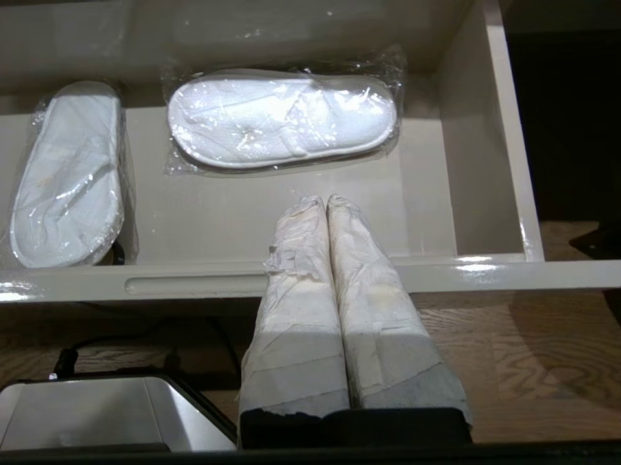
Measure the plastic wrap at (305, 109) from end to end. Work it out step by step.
Real span ≈ 29.0 cm
Edges: (167, 121), (402, 102)
Span in pixels = √((402 − 167)² + (121 − 102)²) = 236 px
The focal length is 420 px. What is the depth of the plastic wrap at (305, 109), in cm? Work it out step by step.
Depth = focal length × real span / span in pixels = 420 × 29.0 / 236 = 51.6 cm
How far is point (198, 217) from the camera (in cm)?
52.2
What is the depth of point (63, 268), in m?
0.34
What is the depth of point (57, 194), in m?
0.45
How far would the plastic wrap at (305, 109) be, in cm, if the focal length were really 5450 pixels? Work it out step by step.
Depth = focal length × real span / span in pixels = 5450 × 29.0 / 236 = 669.7 cm
